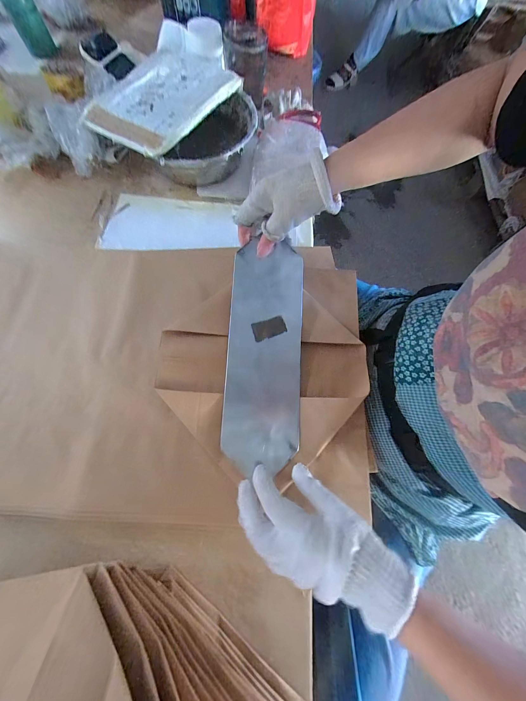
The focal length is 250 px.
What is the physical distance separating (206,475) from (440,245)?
1.798 feet

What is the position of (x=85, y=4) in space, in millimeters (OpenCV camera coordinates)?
(-432, -842, 615)

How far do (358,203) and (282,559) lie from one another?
1.578 ft

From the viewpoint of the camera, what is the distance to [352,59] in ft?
5.50

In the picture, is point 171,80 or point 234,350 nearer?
point 234,350

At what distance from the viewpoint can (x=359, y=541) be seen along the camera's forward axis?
23.4cm

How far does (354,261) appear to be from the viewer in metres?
0.51

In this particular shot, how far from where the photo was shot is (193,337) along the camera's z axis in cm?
33.6

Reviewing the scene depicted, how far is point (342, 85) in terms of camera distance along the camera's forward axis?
5.989ft

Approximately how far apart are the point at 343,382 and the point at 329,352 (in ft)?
0.15

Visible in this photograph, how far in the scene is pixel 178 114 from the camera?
0.43 m

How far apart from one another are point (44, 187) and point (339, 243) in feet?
1.85

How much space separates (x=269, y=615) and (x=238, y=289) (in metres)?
0.40

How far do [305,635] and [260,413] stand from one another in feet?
0.83

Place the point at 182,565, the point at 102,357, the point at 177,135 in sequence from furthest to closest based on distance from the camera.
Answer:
the point at 177,135 → the point at 102,357 → the point at 182,565

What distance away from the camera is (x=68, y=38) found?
2.050ft

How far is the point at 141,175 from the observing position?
48.4 centimetres

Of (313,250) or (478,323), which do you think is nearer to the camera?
(478,323)

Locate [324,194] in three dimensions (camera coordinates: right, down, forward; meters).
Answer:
(0.073, -0.187, 0.301)

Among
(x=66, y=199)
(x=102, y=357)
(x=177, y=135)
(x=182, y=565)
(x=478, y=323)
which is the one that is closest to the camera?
(x=478, y=323)

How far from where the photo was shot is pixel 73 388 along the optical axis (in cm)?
33.4

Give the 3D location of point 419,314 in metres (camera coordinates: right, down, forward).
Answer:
(0.206, -0.047, 0.333)

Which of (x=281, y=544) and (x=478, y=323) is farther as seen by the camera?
(x=281, y=544)
